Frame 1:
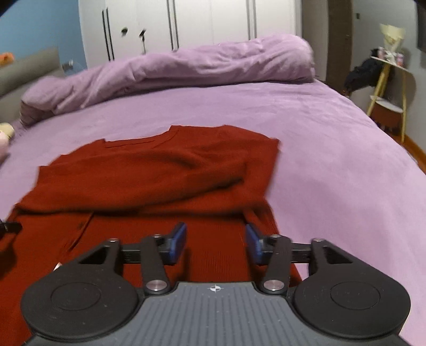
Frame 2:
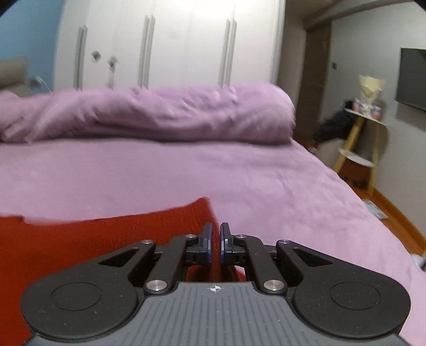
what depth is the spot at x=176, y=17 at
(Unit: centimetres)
140.8
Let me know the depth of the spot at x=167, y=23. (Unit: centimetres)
143.6
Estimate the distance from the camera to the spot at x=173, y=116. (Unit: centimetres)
58.3
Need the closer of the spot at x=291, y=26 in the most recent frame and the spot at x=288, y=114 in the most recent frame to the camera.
spot at x=288, y=114 in the most recent frame
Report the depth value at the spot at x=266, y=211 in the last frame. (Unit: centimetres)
31.0
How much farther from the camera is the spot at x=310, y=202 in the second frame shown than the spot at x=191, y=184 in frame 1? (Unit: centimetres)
11.1
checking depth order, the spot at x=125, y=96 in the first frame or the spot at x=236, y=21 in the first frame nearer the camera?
spot at x=125, y=96 in the first frame
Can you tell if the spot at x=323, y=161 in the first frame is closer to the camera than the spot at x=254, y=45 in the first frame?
yep
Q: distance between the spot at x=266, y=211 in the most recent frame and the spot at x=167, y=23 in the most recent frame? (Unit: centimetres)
200.1
